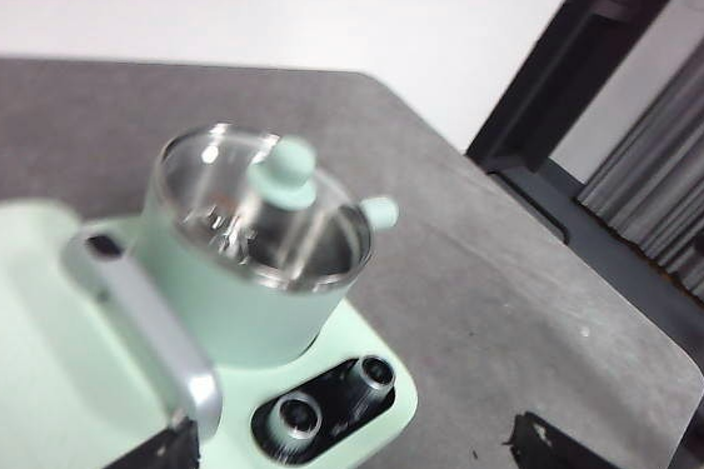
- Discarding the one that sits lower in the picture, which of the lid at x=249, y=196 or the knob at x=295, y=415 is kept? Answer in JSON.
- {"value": "the lid"}
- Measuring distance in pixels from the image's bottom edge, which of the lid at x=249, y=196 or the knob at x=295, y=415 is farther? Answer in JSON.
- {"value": "the lid"}
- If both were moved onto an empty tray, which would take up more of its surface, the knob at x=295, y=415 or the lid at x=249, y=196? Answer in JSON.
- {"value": "the lid"}
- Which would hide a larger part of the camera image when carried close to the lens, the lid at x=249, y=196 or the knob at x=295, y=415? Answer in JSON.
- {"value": "the lid"}
